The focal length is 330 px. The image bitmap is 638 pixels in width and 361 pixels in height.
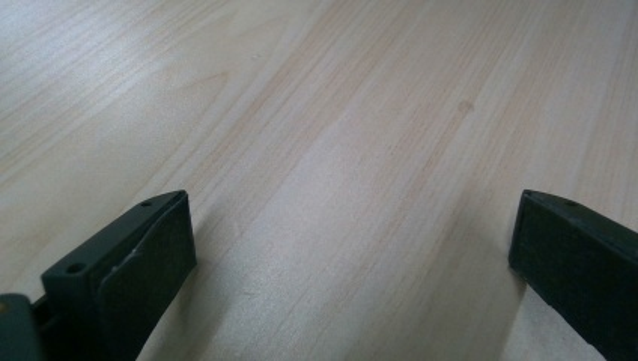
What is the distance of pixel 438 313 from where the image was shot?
0.09 meters

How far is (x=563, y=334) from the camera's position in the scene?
0.290 feet

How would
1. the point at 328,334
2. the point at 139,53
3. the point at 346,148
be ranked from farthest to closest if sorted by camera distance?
1. the point at 139,53
2. the point at 346,148
3. the point at 328,334

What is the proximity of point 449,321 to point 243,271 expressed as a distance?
60 millimetres

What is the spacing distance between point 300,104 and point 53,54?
0.11 metres

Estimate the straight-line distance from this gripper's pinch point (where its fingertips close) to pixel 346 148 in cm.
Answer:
1.9

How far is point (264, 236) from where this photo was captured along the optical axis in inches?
4.00

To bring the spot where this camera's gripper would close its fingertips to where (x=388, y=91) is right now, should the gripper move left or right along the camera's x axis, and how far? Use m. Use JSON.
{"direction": "right", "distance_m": 0.018}

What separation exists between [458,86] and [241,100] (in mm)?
86

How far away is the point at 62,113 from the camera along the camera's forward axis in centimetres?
12.3

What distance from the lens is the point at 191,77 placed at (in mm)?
131

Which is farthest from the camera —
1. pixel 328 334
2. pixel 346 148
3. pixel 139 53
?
pixel 139 53

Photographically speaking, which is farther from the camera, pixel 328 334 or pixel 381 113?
pixel 381 113

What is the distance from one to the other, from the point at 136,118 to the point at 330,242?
8.7 centimetres

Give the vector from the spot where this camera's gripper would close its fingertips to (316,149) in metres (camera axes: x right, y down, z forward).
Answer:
(-0.010, -0.018, 0.003)

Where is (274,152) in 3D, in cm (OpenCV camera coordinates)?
(-1.6, -1.0, 11.5)

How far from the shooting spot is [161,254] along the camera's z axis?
0.07m

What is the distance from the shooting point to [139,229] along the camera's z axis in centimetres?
6.4

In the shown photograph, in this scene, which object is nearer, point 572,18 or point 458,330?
point 458,330

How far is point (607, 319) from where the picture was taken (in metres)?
0.06

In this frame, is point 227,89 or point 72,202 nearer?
point 72,202

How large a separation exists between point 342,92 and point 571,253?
0.09m

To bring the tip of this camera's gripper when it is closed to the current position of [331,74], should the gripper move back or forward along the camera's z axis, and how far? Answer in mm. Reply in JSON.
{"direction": "forward", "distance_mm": 19}

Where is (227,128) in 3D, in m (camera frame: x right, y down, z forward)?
(-0.034, -0.019, 0.120)

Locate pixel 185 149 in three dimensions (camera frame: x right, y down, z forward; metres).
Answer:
(-0.047, -0.011, 0.116)

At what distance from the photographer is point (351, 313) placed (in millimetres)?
91

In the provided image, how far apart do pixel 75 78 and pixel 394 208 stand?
135 mm
